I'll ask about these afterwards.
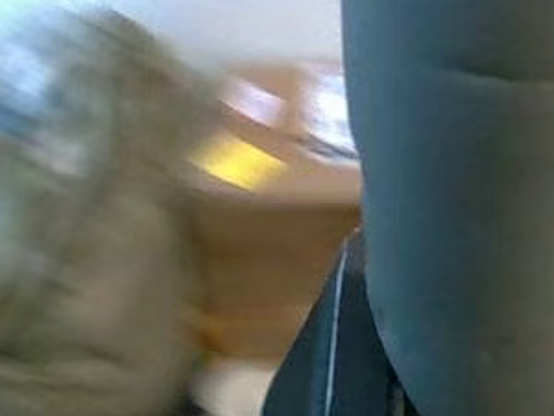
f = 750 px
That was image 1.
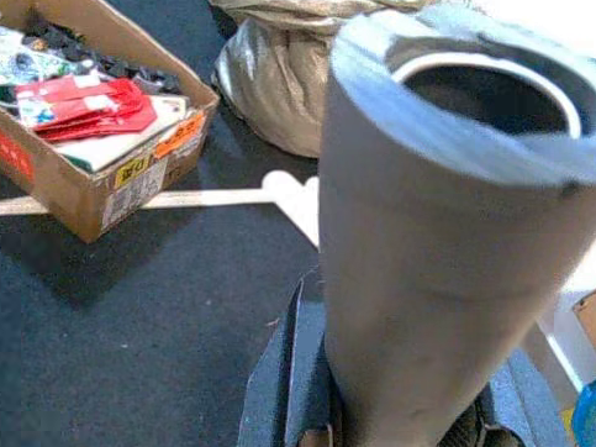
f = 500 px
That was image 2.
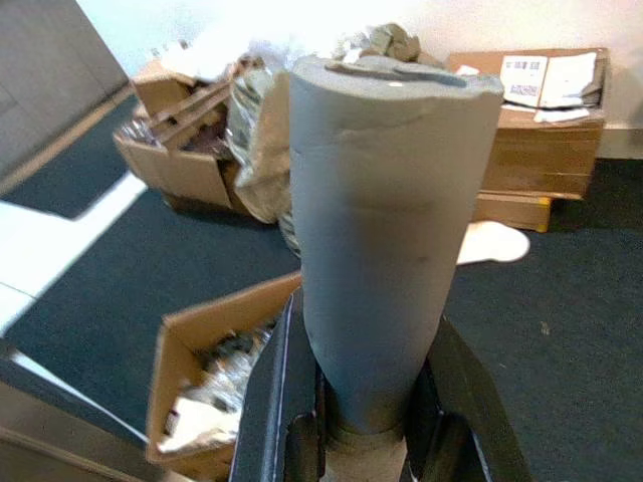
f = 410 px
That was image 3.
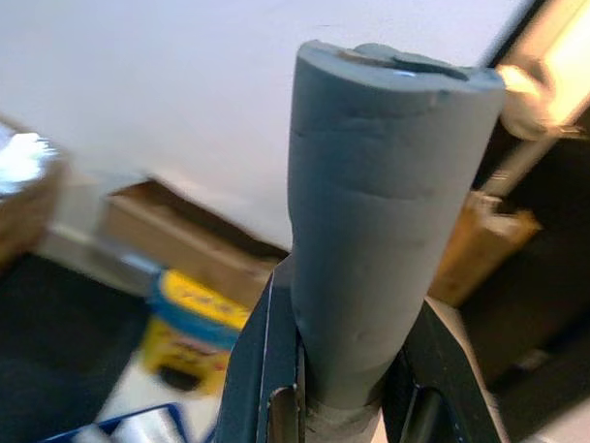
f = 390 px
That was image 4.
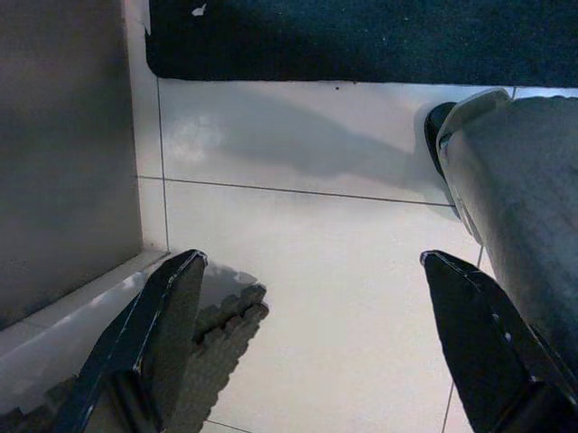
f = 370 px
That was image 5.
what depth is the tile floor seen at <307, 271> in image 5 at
0.686 metres

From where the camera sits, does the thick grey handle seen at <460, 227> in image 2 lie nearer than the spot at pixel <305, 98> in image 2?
yes

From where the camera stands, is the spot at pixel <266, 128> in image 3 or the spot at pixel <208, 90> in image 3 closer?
the spot at pixel <266, 128> in image 3

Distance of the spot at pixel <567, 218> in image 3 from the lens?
1.024 metres

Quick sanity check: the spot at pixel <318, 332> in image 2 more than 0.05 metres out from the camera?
yes

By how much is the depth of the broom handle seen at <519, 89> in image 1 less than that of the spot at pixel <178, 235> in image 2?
0.912 metres

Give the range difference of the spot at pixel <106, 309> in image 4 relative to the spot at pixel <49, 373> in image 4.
0.142 metres

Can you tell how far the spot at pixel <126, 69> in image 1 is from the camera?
1.024 metres

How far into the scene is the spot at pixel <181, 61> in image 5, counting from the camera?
0.628 metres

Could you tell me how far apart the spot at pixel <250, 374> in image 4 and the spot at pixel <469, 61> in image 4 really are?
0.785 metres

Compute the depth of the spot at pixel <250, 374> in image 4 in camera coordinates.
0.064 metres

